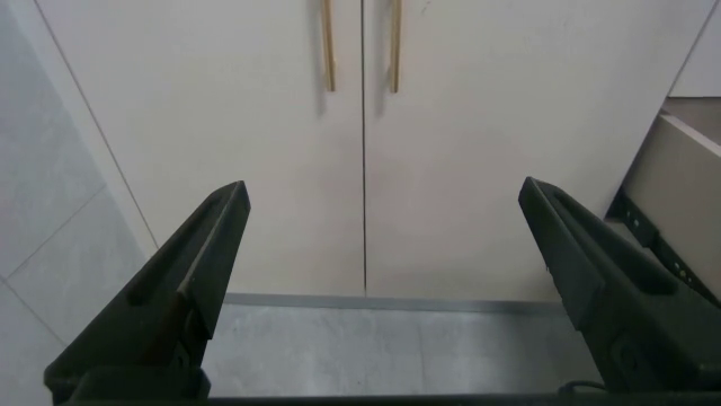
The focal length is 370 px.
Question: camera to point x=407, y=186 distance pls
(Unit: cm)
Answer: 56.2

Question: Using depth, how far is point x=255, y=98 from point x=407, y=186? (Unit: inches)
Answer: 9.8

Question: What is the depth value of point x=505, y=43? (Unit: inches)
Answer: 16.9

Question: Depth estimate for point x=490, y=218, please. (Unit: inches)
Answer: 23.4

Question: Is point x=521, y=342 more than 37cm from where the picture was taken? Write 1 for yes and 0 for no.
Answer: 1

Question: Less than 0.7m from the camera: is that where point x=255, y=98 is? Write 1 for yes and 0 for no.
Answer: 1

